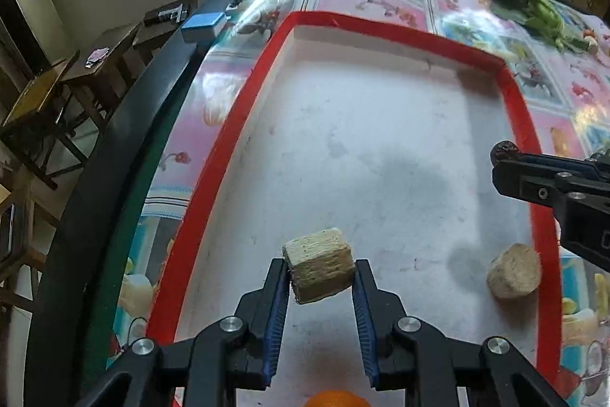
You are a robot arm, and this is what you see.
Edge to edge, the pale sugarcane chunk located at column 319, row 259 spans 2.4 centimeters.
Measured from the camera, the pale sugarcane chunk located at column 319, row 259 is 11.2 centimeters away.
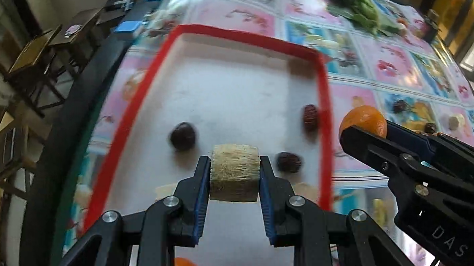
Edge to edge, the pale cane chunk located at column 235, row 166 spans 2.5 centimeters.
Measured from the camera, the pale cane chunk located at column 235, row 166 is 10.5 centimeters away.
